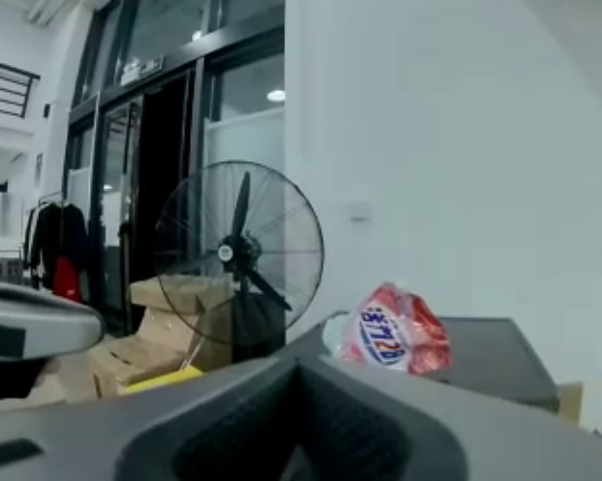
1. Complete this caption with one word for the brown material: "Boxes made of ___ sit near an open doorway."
Cardboard
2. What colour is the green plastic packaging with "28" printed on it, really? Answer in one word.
Red
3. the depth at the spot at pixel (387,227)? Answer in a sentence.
In this image, the depth of the spot at pixel (387,227) is roughly 125.5 centimeters.
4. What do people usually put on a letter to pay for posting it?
A postage stamp
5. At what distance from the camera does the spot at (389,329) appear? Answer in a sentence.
Seen from the camera, the spot at (389,329) lies at a depth of 57.0 centimeters.
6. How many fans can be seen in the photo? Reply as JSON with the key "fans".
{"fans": 1}
